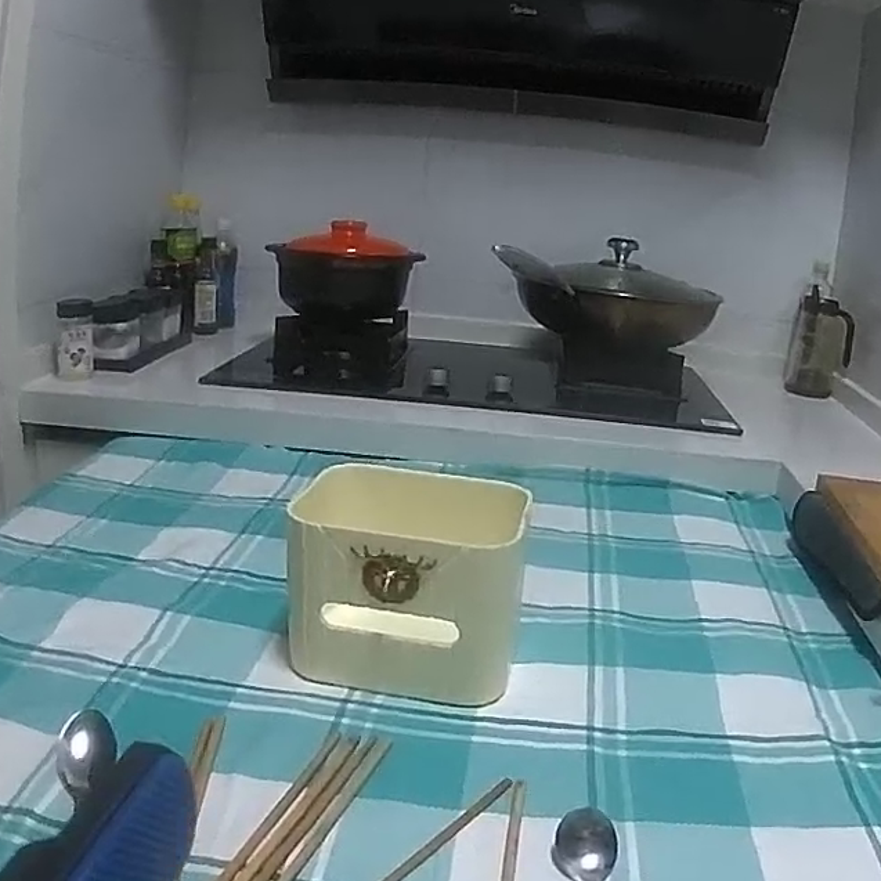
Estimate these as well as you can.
the cream utensil box located at [404, 566] vs the round spoon located at [581, 841] nearer camera - The round spoon
object width the cream utensil box located at [404, 566] - 15.7 cm
